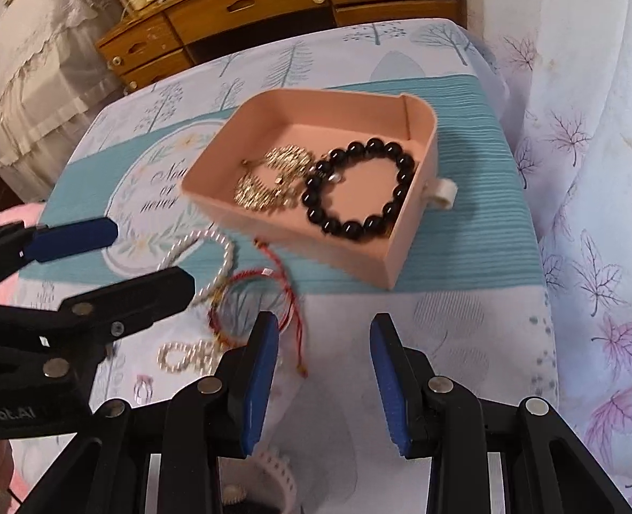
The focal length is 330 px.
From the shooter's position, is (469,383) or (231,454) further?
(469,383)

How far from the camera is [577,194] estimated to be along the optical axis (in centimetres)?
26.4

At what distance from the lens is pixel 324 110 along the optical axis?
27.1 cm

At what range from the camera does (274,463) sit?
176 millimetres

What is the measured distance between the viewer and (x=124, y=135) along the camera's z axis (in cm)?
43.0

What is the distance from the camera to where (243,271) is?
9.46 inches

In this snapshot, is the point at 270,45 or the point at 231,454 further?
the point at 270,45

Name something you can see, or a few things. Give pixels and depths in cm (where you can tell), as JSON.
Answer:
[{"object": "cream hair clip", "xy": [260, 485], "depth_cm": 17.1}, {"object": "pearl bracelet", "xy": [202, 261]}, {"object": "pearl chain", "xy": [188, 355]}, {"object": "gold hair comb", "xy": [272, 183], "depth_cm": 27.6}, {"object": "red cord bracelet", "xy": [255, 304]}, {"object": "pink tray", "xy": [407, 244]}]

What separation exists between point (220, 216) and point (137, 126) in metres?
0.32

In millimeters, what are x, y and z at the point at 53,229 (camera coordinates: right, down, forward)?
(-145, -13, 138)

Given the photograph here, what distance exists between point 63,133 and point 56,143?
3.76 inches

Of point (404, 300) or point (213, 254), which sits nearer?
point (404, 300)

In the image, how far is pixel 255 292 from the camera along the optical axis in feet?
0.77

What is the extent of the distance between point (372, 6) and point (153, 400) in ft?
3.10

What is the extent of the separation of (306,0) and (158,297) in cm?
91.0

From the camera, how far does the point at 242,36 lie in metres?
0.81

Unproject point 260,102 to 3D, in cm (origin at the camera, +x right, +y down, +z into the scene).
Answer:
(-5.3, -14.4, 28.1)

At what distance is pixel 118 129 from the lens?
0.45 meters
